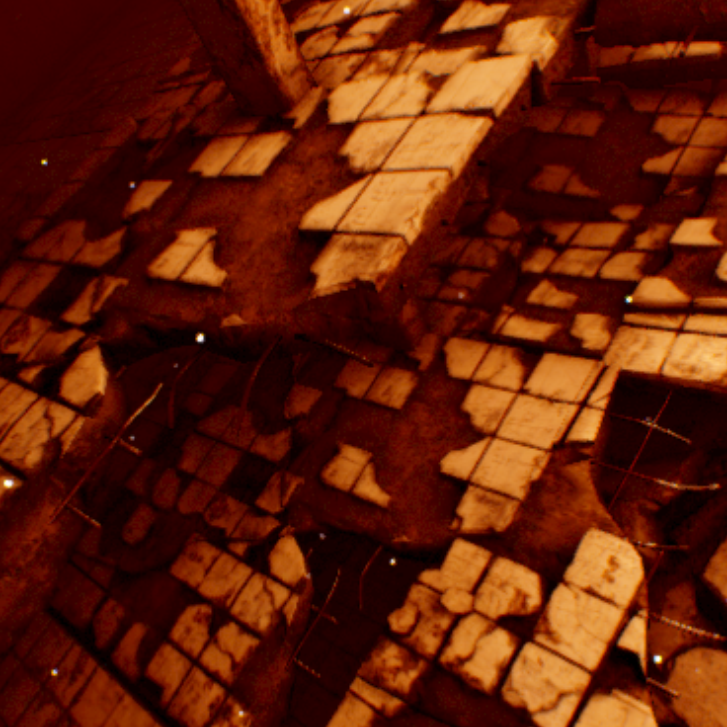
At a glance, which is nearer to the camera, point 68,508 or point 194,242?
point 68,508

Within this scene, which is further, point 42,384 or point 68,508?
point 42,384

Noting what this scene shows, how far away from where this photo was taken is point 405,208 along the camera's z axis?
3.92m

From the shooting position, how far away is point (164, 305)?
4.50m

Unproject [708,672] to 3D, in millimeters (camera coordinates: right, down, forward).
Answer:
(3279, 3005, 6215)

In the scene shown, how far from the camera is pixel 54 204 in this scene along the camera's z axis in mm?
6682

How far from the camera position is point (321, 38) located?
6379 millimetres

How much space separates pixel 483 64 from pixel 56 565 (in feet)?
14.2

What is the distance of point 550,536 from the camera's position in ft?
18.4

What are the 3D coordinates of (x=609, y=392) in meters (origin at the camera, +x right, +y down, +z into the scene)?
(2.33, 0.32, 6.44)

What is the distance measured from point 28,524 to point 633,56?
9.70m

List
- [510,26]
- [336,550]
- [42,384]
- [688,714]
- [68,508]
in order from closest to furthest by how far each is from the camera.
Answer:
[68,508] < [42,384] < [510,26] < [688,714] < [336,550]

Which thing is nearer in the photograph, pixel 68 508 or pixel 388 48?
pixel 68 508

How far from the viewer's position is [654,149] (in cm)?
909

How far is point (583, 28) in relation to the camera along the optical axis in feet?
16.1

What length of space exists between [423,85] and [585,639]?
4.29m

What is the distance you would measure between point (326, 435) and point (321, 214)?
3567 mm

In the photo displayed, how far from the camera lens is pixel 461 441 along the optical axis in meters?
6.57

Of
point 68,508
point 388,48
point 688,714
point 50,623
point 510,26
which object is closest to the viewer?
point 68,508

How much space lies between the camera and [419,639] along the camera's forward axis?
210 inches

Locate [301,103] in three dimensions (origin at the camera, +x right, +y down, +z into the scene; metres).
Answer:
(-0.56, -2.14, 5.55)

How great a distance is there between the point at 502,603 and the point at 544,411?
1.96 meters

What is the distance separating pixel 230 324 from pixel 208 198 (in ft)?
5.84
